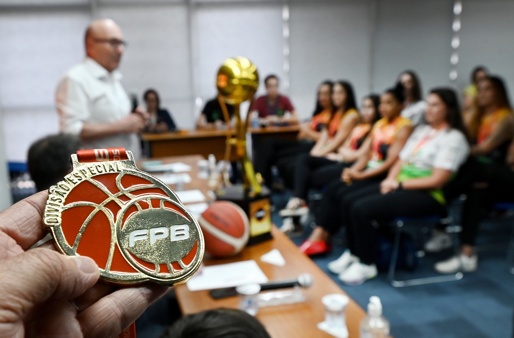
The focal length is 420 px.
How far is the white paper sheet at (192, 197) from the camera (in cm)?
255.5
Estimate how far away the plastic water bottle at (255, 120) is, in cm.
559.8
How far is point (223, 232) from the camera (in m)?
1.718
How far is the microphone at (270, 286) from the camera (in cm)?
143.8
